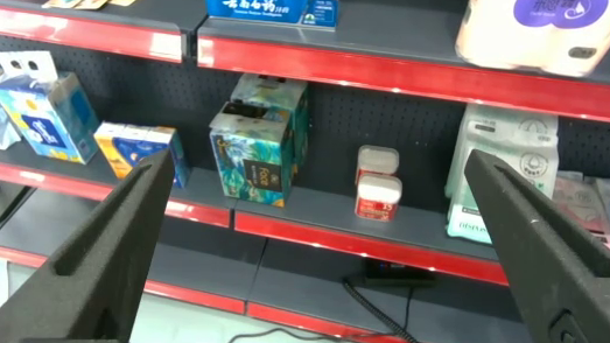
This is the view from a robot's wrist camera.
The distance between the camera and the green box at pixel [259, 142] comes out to 66.2 cm.
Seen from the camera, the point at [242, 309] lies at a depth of 100.1 cm.
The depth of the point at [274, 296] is 100.6 cm.
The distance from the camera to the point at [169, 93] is 92.8 cm.
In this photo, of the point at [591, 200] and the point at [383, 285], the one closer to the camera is the point at [591, 200].
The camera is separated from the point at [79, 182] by 79.0 cm.
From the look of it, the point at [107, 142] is 72.1 cm from the camera.
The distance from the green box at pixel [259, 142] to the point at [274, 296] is 51.3 cm.
